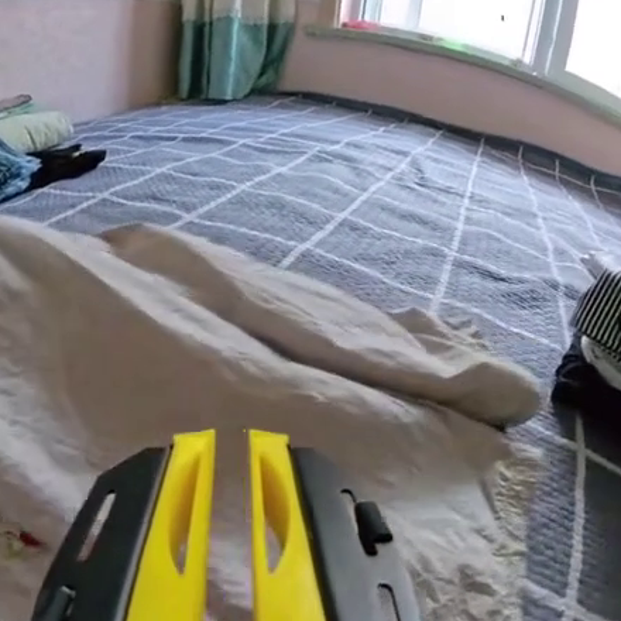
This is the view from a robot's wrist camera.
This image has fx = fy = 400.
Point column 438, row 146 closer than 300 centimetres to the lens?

Yes

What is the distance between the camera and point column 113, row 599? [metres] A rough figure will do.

0.05 metres

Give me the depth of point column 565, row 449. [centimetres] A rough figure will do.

32 centimetres

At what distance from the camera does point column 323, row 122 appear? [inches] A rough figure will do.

58 inches

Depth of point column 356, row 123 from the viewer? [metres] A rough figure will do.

1.56 metres

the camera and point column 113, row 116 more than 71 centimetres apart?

Yes

